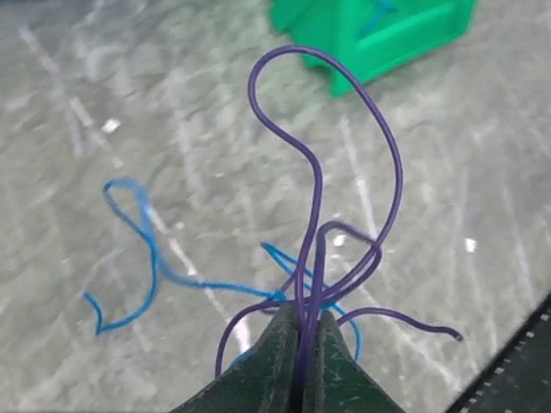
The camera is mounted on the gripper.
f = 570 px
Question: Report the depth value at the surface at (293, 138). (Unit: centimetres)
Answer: 34.6

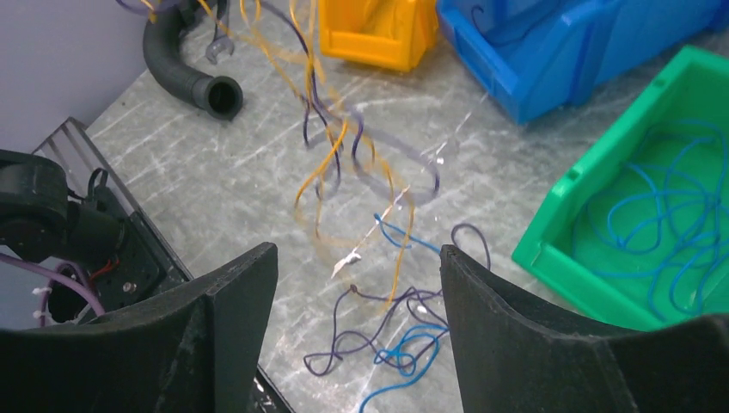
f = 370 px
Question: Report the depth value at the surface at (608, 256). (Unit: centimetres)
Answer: 28.3

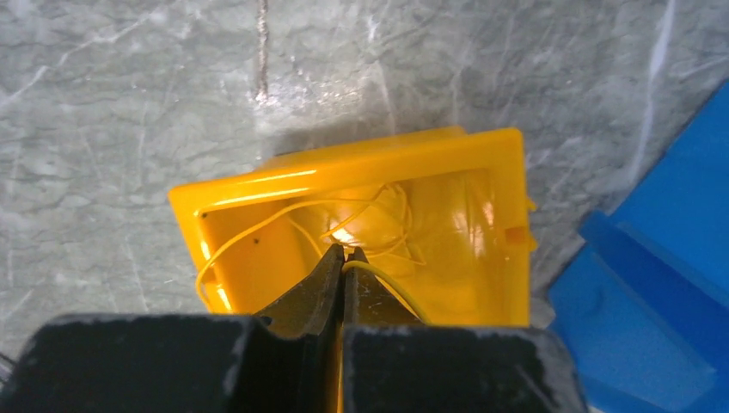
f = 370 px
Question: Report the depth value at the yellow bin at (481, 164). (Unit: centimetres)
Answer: 11.4

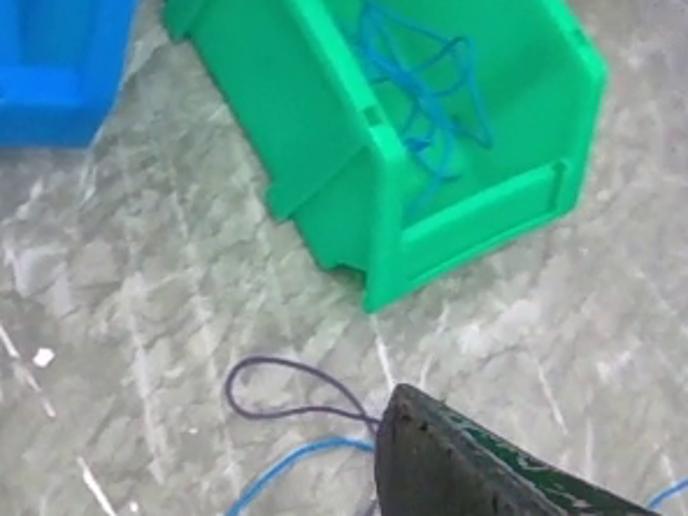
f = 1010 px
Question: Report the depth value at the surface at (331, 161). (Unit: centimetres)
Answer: 37.6

